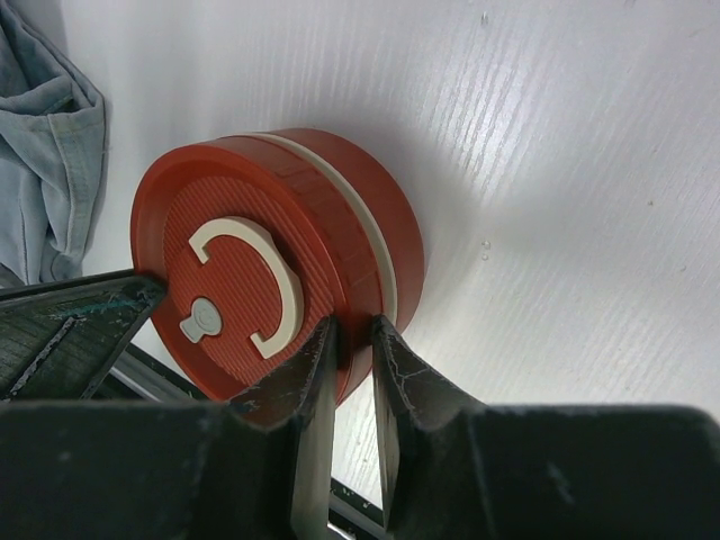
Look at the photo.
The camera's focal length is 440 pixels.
the blue-grey cloth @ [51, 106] left-right relation to gripper: Left
the blue-grey cloth depth (from camera): 250 mm
